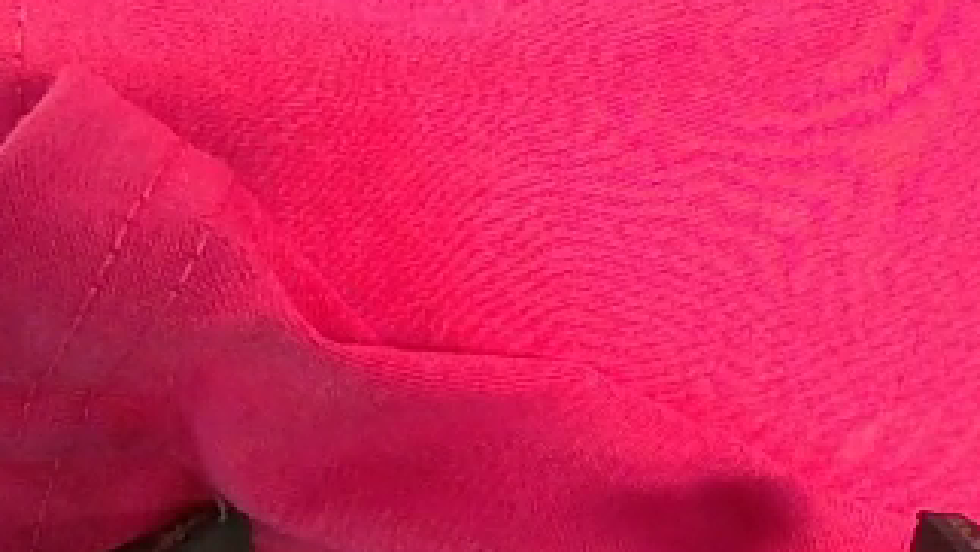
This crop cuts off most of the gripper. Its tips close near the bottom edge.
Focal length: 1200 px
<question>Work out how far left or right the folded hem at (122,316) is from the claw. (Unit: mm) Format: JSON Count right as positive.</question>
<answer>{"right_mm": -47}</answer>
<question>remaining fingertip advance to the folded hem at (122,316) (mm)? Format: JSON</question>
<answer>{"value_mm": 5}</answer>
